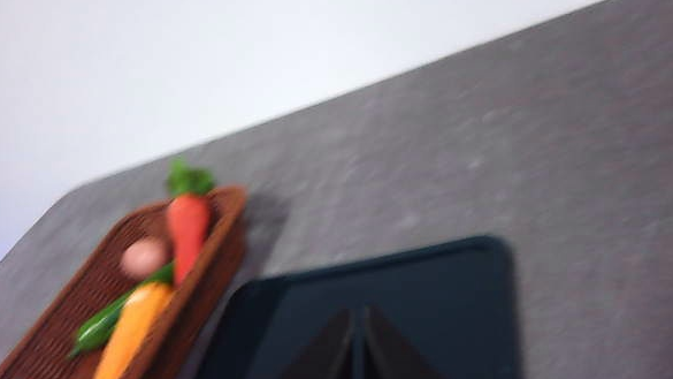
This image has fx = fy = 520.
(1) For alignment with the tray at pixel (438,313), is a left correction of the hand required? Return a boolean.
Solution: False
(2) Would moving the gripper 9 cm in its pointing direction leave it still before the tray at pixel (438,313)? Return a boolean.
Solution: True
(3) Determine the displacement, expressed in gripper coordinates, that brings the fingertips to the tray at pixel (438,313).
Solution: Right: 6.1 cm; down: 14.6 cm; forward: 21.9 cm
